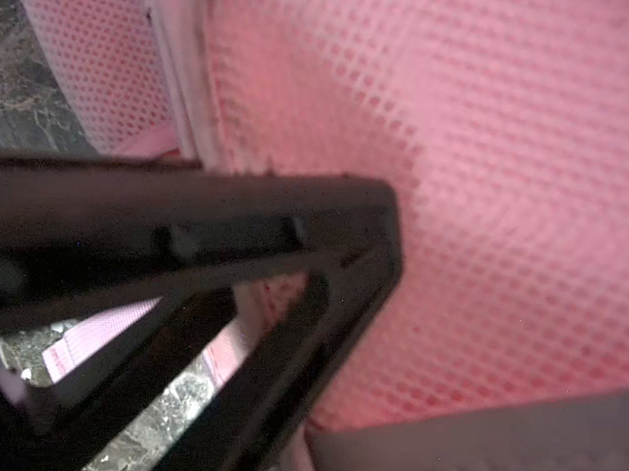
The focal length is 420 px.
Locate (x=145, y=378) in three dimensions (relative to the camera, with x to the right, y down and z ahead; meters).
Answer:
(-0.031, 0.025, 0.073)

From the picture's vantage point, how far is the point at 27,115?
0.205m

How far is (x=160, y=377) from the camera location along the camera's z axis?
7.4 centimetres

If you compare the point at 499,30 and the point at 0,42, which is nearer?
the point at 499,30

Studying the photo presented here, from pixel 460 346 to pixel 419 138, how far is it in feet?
0.090

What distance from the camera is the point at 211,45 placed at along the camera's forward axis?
0.204 ft

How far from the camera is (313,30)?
60mm

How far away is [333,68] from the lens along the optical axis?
0.198 ft

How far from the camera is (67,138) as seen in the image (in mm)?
198

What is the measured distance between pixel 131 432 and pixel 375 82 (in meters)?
0.198

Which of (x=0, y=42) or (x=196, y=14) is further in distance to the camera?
(x=0, y=42)

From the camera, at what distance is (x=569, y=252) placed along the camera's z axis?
0.183ft

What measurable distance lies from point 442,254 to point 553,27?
0.028 meters

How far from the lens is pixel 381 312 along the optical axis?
0.208ft

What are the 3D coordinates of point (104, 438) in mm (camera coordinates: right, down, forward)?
(-39, 35, 70)

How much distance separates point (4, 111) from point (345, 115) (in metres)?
0.227

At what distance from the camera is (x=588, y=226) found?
0.181ft

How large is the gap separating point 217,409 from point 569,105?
0.181ft

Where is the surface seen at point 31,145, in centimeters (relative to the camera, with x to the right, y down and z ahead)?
(-14.6, -4.3, 20.5)

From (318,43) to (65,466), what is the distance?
0.253ft

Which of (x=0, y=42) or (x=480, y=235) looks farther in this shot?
(x=0, y=42)
